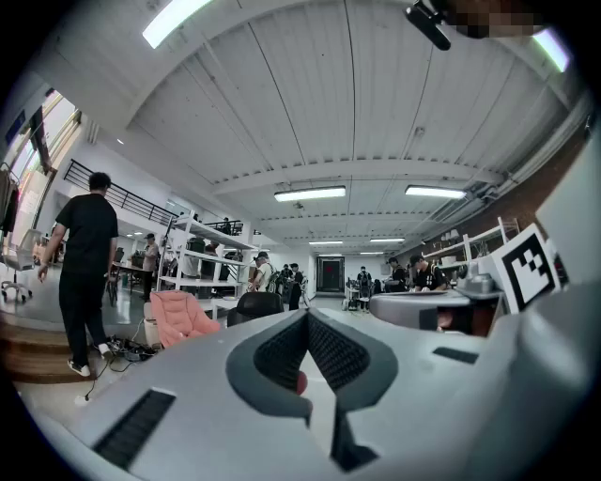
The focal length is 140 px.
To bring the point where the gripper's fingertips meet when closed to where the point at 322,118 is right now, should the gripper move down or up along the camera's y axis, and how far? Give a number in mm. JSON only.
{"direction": "up", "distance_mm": 1395}

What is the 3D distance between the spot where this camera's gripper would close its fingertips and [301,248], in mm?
5337

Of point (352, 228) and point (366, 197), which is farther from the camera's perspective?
point (352, 228)

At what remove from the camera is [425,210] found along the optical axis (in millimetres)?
3008

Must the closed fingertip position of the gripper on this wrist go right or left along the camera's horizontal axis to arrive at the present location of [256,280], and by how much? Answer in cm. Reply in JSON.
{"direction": "left", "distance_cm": 71.2}

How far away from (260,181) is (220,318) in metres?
2.864

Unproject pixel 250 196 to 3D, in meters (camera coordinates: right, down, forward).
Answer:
(-1.152, -0.924, 2.984)

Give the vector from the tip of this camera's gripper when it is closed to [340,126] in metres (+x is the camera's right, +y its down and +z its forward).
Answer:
(0.440, -1.367, 1.270)

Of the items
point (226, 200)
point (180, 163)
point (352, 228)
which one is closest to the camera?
point (180, 163)

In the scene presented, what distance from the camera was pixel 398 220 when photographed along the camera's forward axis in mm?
3417

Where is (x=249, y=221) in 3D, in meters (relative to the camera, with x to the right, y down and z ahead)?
(-1.447, -0.469, 3.741)

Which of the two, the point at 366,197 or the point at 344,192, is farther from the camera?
the point at 366,197

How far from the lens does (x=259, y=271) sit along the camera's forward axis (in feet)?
7.044

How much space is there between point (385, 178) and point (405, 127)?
3.347ft

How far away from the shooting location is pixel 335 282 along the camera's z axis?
208.90 inches

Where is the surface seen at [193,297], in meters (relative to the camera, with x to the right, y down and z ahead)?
(-1.481, 0.811, 1.587)

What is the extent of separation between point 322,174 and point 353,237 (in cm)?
354.4

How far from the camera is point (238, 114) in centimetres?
121.9

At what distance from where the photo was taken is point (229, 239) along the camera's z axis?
7.995 feet

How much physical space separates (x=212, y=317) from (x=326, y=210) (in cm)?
324.6

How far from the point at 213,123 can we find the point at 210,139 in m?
0.285

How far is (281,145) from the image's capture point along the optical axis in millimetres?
1697

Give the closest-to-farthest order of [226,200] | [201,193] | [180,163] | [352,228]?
[180,163] < [201,193] < [226,200] < [352,228]

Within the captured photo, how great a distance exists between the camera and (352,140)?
155.0 cm

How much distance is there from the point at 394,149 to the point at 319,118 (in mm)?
1119

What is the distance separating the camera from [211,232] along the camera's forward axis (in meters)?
2.076

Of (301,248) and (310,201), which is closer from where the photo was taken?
(310,201)
